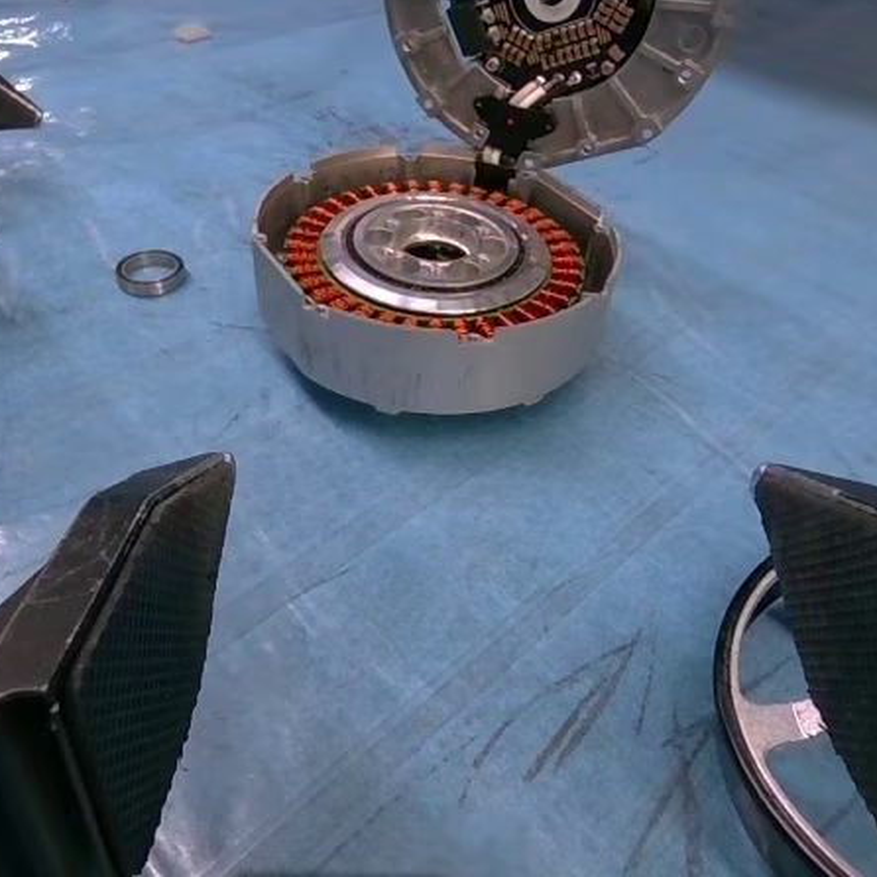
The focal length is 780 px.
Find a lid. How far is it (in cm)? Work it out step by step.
Location: (592, 32)
Edges: (398, 51), (720, 51)
Size in pixels = 720 − 398 = 322 px
Real size ≈ 8.7 cm
Distance from the camera = focal length × real size ÷ size in pixels = 780 × 8.7 ÷ 322 = 21.1 cm
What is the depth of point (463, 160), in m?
0.229
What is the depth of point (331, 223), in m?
0.210
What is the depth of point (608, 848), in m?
0.123
